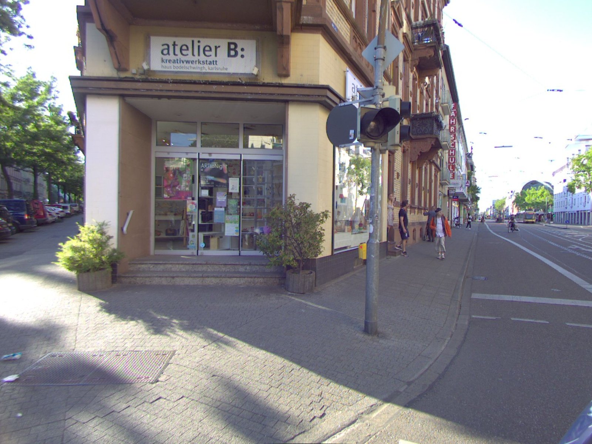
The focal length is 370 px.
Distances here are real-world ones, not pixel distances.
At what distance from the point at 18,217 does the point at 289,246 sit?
2109 cm

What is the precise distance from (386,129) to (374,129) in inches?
5.6

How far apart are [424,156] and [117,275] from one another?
49.4 feet

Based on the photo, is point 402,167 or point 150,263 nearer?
point 150,263

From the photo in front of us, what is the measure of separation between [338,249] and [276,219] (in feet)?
7.34

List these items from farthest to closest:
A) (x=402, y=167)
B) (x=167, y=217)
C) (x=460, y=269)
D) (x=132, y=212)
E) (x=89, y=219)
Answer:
(x=402, y=167) > (x=167, y=217) > (x=460, y=269) > (x=132, y=212) > (x=89, y=219)

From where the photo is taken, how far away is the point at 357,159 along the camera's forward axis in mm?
10565

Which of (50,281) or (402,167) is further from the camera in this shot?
(402,167)

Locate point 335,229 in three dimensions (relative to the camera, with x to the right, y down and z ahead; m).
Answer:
(0.79, 0.14, 7.15)

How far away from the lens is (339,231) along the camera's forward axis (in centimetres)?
766

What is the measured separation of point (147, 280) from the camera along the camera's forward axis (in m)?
6.55

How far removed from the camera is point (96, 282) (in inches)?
240

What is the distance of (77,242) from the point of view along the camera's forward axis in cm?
600

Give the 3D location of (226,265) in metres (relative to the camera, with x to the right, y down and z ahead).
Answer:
(-1.28, 0.77, 6.91)

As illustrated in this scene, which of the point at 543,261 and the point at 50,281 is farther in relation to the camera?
the point at 543,261

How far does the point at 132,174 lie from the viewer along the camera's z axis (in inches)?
273

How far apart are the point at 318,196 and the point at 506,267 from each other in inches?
301

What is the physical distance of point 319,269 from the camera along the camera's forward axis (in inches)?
262

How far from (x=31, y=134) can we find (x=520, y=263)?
36508mm

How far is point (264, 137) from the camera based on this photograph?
10.5 metres

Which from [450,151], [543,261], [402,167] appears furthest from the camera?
[450,151]

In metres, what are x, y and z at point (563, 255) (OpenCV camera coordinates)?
(10.29, 1.23, 13.75)

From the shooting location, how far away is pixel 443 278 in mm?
8261
